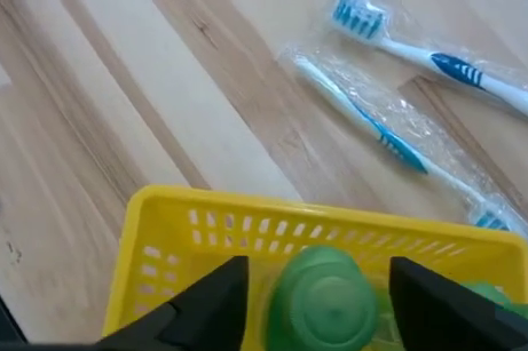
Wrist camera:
1. Fingertips to the yellow basket at pixel (181, 233): how far? Answer in a sentence.
The Euclidean distance from the gripper fingertips to the yellow basket at pixel (181, 233) is 0.079 m.
